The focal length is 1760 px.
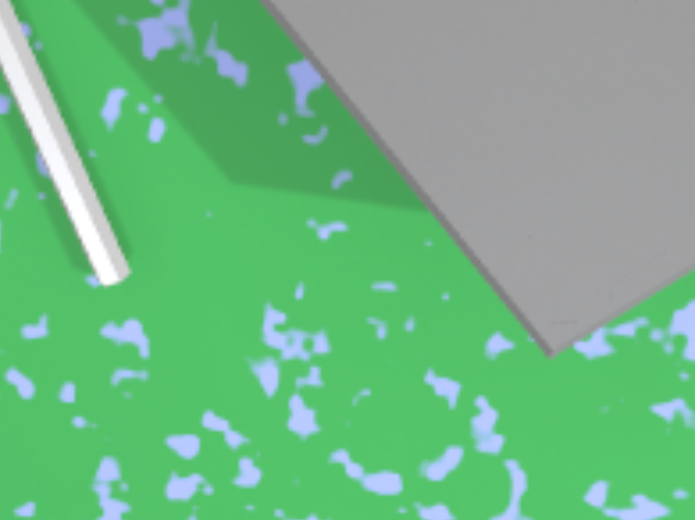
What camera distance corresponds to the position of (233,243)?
0.723 ft

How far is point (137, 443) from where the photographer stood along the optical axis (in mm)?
234

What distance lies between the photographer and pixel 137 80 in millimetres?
212

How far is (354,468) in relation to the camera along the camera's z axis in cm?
23.3

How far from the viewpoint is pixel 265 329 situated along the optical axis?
8.86 inches
